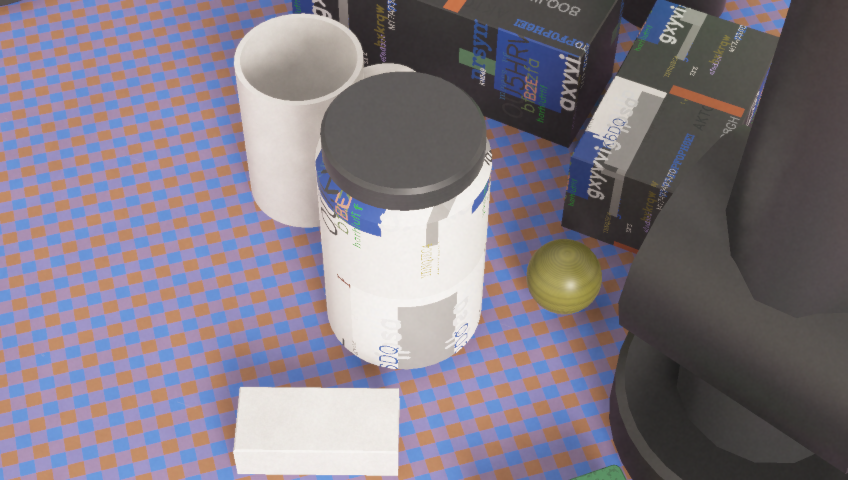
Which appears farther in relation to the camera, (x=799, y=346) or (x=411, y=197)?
(x=411, y=197)

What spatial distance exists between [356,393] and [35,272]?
0.659 ft

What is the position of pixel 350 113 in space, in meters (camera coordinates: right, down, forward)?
(-0.034, -0.058, 0.635)

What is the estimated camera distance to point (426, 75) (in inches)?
25.61

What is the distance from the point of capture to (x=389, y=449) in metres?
0.67

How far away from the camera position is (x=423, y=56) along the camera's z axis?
2.680 ft

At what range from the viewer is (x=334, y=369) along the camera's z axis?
2.367 feet

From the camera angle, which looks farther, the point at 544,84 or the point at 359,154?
the point at 544,84

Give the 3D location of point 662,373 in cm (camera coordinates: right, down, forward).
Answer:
(11.7, 6.5, 68.1)

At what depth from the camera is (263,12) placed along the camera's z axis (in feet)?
2.90

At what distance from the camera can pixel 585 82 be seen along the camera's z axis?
0.79 m

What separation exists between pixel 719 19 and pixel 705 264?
262mm

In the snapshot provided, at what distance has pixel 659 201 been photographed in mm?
728

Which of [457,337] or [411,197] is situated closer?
[411,197]

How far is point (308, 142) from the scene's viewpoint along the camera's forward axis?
28.44 inches

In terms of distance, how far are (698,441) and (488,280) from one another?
15.6 cm

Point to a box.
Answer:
(662, 119)

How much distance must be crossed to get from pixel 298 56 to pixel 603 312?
0.709 ft
